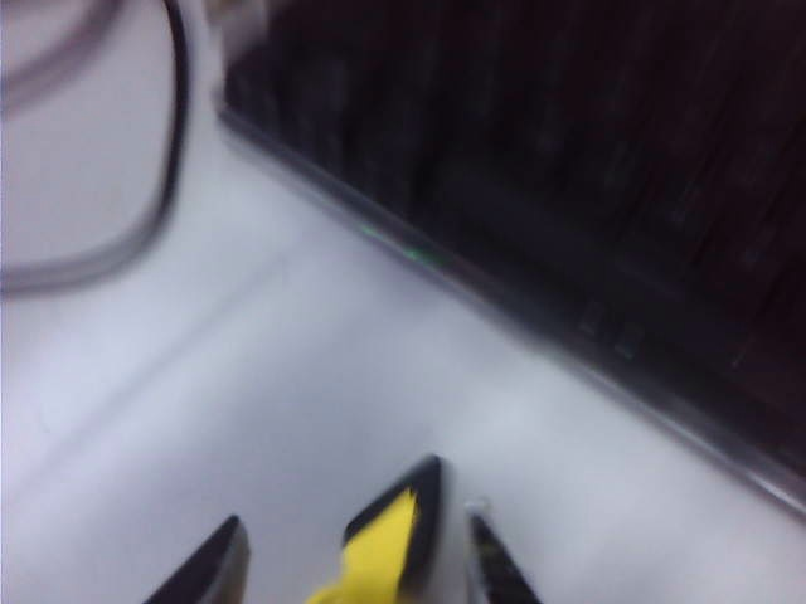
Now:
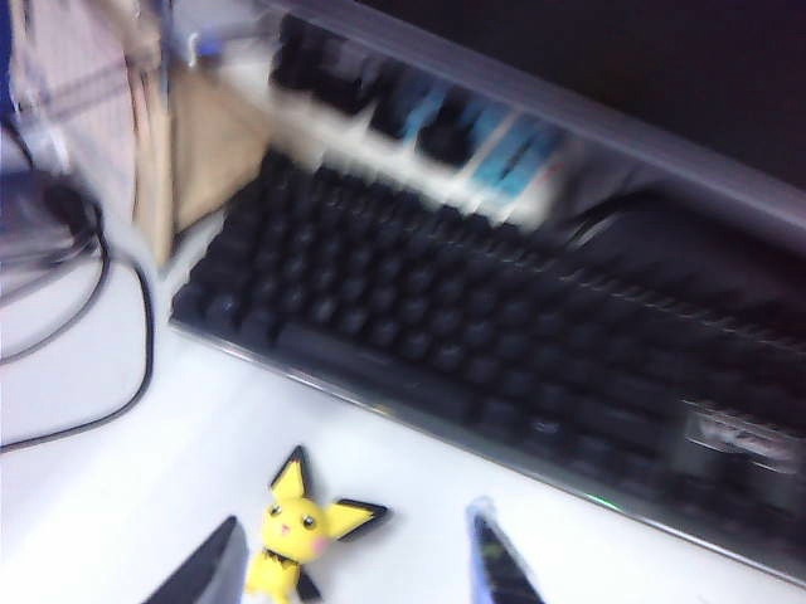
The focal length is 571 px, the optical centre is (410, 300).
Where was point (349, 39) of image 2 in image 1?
out of view
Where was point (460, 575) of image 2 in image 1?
out of view
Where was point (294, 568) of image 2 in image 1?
out of view
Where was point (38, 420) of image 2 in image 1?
out of view
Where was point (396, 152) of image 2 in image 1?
out of view
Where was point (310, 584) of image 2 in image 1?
out of view
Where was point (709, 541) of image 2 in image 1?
out of view
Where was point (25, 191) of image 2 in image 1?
out of view
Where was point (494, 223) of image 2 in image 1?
out of view
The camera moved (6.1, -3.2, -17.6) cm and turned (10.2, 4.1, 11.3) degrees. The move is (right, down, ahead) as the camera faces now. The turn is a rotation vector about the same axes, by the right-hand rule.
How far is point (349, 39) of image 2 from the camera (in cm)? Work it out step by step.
Match in image 1: out of view, so can't triangulate
Estimated depth ≈ 27.9 cm
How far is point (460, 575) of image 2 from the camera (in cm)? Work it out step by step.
Match in image 1: out of view, so can't triangulate
Estimated depth ≈ 29.3 cm
